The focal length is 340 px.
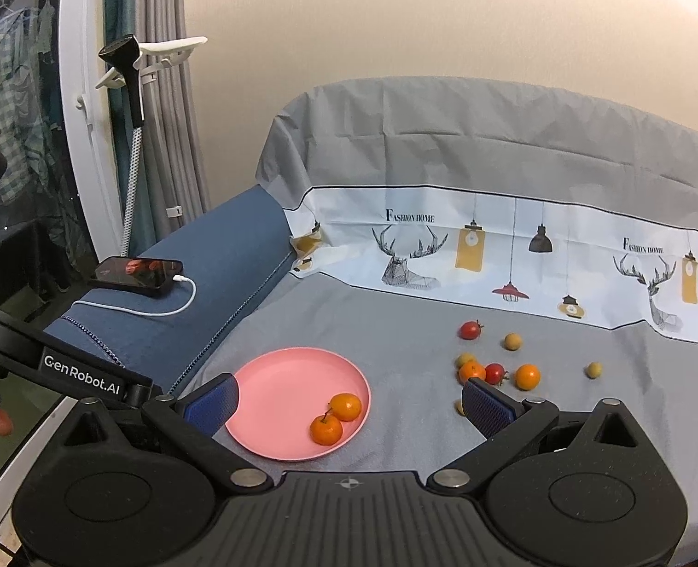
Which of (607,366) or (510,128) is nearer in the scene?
(607,366)

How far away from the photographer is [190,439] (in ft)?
0.223

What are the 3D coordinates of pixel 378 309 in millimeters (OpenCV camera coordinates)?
(54, 48, 642)

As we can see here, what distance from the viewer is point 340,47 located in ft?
2.629

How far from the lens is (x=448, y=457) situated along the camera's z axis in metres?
0.366

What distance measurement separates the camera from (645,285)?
561mm

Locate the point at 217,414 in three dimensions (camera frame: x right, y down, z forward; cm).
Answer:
(-4.7, 4.6, 10.9)

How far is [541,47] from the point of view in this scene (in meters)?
0.636

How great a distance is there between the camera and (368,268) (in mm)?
769

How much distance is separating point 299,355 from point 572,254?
2.077 ft

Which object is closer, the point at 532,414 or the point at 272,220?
the point at 532,414

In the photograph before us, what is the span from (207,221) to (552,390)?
2.258 ft

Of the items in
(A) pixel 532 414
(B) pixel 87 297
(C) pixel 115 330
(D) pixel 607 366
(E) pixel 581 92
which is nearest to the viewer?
(A) pixel 532 414

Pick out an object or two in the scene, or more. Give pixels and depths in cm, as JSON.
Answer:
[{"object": "scattered fruit", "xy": [527, 377], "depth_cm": 43.8}, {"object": "pink plate", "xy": [281, 390], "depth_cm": 46.5}]

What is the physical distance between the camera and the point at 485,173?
707 millimetres

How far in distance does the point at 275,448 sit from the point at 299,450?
30mm

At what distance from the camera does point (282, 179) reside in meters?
0.820

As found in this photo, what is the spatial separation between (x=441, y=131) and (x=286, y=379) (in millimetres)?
610
